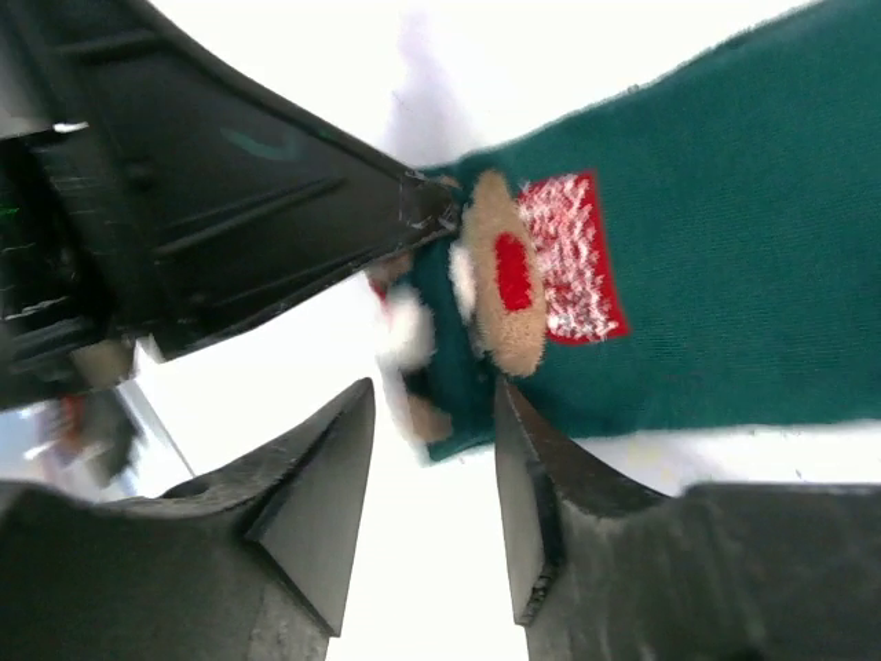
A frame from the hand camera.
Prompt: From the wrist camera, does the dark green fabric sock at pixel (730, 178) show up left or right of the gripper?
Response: right

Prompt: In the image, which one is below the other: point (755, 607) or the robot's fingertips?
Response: point (755, 607)

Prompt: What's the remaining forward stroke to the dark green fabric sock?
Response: roughly 1.2 cm

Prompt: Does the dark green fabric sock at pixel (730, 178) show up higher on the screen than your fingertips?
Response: yes

